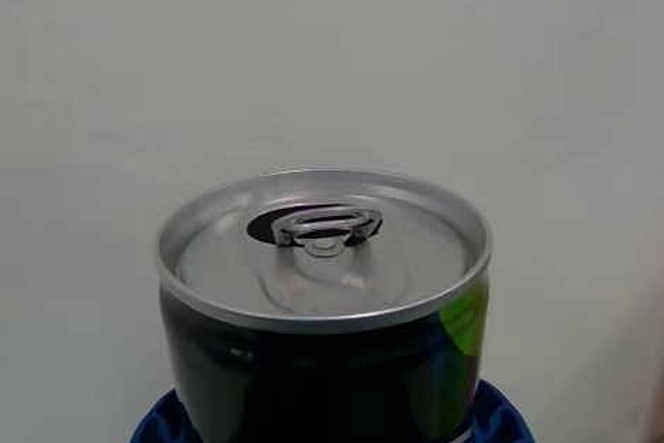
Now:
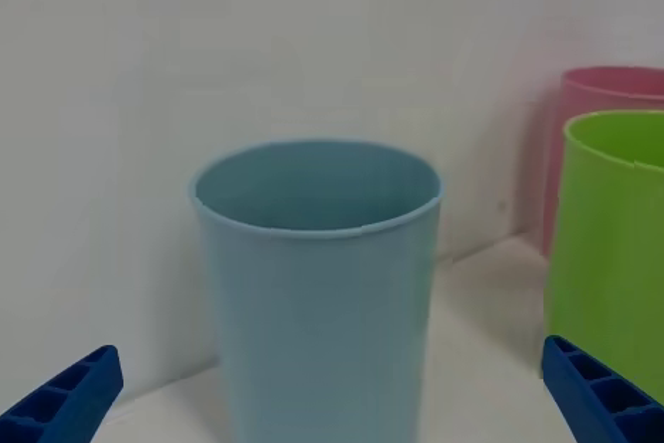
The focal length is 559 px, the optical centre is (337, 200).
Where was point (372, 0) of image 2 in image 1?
[466, 169]
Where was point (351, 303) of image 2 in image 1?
out of view
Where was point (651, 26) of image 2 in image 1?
out of view
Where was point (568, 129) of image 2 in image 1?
out of view
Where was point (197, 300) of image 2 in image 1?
out of view
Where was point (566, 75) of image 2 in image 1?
out of view
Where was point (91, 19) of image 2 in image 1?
out of view
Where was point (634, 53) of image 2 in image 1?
out of view
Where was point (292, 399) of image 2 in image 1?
out of view
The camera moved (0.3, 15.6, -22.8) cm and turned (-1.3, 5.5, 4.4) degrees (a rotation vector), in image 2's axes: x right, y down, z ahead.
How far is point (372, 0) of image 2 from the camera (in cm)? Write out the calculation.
Match in image 1: (466, 169)
Lens distortion: small
With the camera's turn undone = (466, 169) rotated by (1.3, -5.5, -4.4) degrees = (408, 149)
Shift in y = 149 - 0 = 149 px
Pixels from centre = 149 - 200 = -51 px
Depth = (focal length * move down - pixels from centre * move ahead) / shift = (559 * 15.6 - (-51) * (-22.8)) / 149 = (8720.4 - 1162.8) / 149 = 7557.6 / 149 = 50.7 cm
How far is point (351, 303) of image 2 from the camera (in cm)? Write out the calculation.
Match in image 1: out of view, so can't triangulate
Depth by eye: about 32.1 cm
